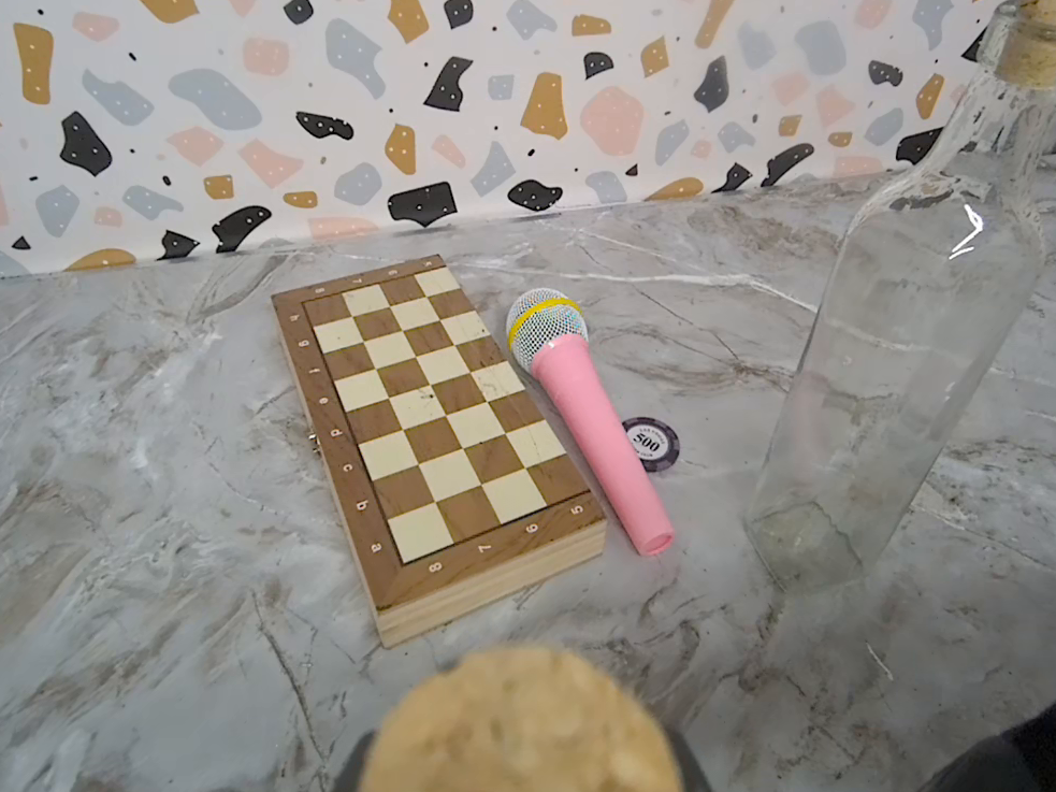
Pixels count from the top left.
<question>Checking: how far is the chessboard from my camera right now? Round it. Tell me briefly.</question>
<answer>I'd say 36 centimetres.</answer>
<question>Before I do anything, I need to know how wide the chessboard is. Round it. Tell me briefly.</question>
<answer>12 centimetres wide.</answer>
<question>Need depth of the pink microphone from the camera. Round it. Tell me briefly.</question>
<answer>It's 44 centimetres away.</answer>
